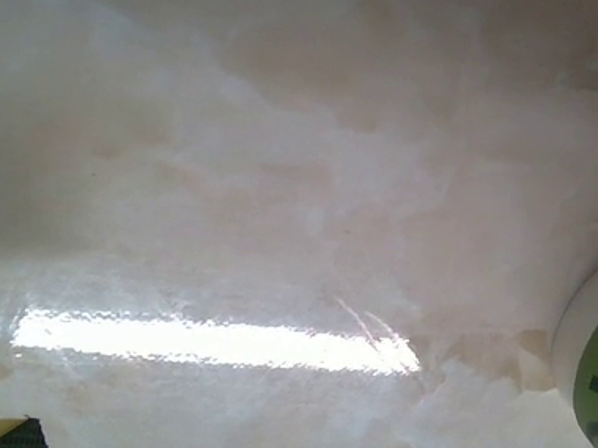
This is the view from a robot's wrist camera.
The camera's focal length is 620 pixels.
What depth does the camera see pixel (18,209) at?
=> 4.7 inches
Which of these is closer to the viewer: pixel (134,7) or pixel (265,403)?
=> pixel (134,7)
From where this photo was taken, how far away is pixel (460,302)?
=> 6.0 inches
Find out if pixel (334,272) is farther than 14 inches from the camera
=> no
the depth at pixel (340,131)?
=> 5.0 inches
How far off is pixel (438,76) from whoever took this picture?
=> 5.0 inches
